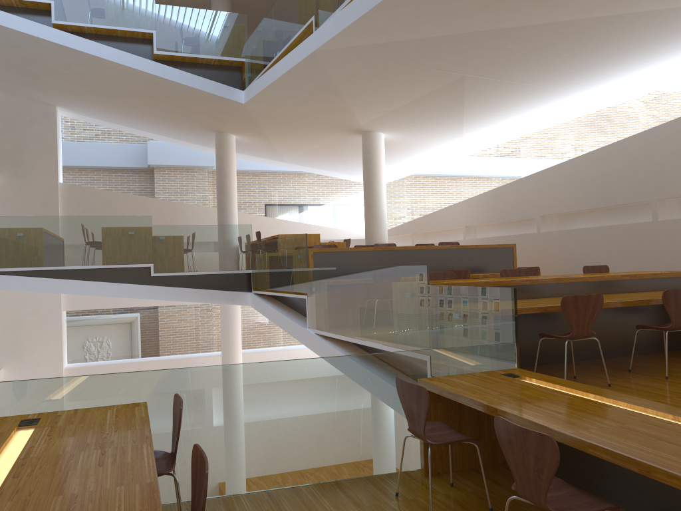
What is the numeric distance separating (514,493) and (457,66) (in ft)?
18.0

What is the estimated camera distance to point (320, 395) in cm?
364

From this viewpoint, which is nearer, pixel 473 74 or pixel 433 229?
pixel 473 74

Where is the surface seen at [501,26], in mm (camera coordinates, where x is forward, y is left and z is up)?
(6194, -1694, 2399)

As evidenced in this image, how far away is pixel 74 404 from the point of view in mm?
3274

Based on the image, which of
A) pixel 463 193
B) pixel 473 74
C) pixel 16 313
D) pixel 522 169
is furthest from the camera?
pixel 16 313

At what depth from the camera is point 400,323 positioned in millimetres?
5453

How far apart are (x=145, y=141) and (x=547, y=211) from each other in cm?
937

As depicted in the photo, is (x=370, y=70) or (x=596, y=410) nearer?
(x=596, y=410)

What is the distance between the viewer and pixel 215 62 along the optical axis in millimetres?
10032

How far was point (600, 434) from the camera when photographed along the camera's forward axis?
244 cm

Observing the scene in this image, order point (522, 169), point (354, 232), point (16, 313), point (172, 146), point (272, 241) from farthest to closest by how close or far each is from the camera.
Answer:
point (354, 232) → point (172, 146) → point (16, 313) → point (522, 169) → point (272, 241)

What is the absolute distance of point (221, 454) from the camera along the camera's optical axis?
348cm

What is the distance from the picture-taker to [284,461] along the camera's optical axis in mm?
3574

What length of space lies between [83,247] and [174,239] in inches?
53.4

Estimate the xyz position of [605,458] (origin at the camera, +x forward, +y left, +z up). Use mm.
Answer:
(2266, -1018, -781)

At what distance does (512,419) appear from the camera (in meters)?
2.82

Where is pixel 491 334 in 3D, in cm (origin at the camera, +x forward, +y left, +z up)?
(425, -109, -57)

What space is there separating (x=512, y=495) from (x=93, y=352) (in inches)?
474

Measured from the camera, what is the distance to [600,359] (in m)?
5.53

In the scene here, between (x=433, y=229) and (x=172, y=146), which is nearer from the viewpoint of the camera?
(x=433, y=229)

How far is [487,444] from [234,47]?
8.20 meters

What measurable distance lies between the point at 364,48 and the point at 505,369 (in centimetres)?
444
